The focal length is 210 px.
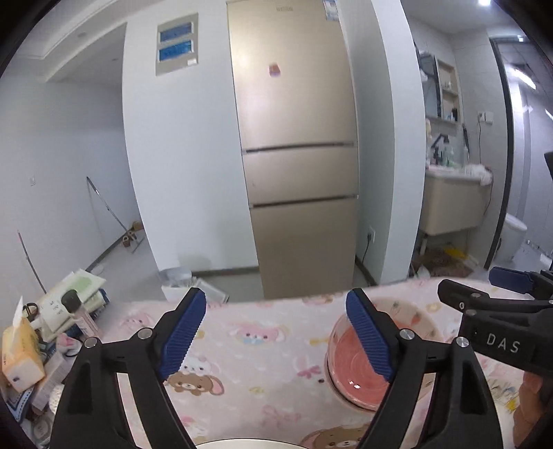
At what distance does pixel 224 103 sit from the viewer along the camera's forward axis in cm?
116.4

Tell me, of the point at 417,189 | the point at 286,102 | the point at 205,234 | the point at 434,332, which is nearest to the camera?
the point at 434,332

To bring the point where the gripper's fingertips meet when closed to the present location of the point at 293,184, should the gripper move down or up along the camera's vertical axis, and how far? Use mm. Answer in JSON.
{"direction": "up", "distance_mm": 245}

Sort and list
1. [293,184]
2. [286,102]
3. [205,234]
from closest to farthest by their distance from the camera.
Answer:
[286,102] → [293,184] → [205,234]

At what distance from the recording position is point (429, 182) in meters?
1.050

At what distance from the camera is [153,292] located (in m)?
1.515

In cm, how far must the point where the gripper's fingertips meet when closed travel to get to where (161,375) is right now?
8.7

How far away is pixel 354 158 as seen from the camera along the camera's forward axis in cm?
87.1

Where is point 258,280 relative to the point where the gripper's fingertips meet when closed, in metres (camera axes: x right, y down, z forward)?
(-0.142, 0.334, 1.475)

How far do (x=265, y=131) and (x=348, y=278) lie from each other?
889mm

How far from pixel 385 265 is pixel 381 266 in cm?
3.1

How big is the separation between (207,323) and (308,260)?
800mm

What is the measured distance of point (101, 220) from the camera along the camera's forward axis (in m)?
2.114

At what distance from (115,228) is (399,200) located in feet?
10.840

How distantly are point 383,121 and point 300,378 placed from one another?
4.048ft

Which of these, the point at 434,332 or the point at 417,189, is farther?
the point at 417,189

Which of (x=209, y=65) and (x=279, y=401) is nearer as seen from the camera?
(x=279, y=401)

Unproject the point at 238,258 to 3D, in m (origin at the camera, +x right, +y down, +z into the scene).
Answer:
(-0.302, 0.199, 1.660)

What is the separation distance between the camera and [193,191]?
1.404 metres

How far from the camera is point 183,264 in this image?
1658mm

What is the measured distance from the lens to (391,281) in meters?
1.299

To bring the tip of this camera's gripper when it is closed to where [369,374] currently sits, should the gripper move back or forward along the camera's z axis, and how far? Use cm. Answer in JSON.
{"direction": "forward", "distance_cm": 4.7}

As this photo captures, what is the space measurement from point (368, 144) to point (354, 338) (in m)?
1.318

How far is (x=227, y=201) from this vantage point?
145.6cm

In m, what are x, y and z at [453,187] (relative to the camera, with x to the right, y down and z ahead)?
(1.165, -0.298, 1.005)

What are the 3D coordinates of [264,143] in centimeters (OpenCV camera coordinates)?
(-4.9, -37.3, 83.1)
